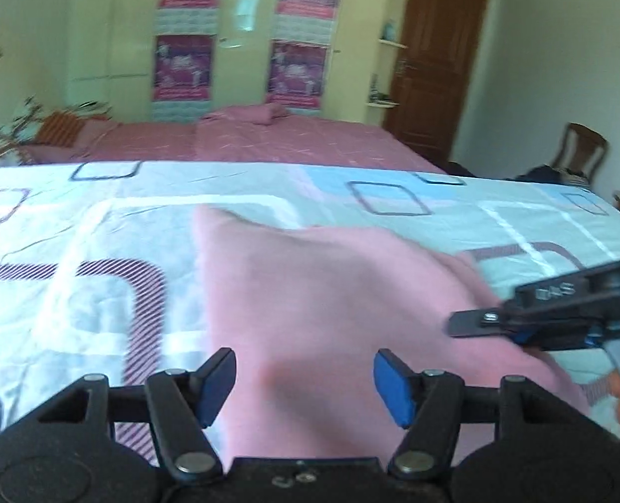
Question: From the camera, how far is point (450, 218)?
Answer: around 502 mm

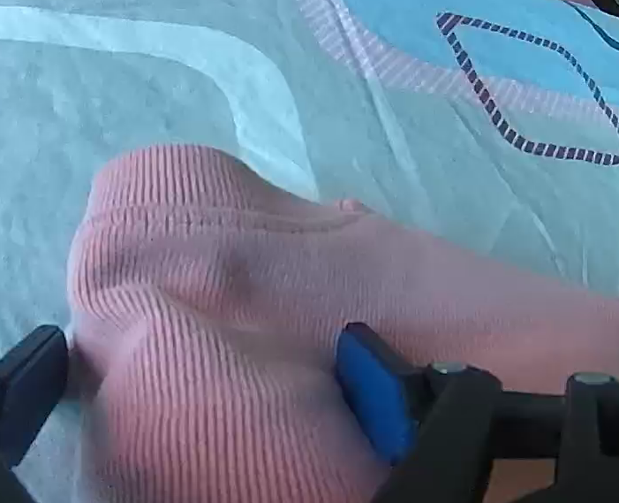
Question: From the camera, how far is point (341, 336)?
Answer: around 141 mm

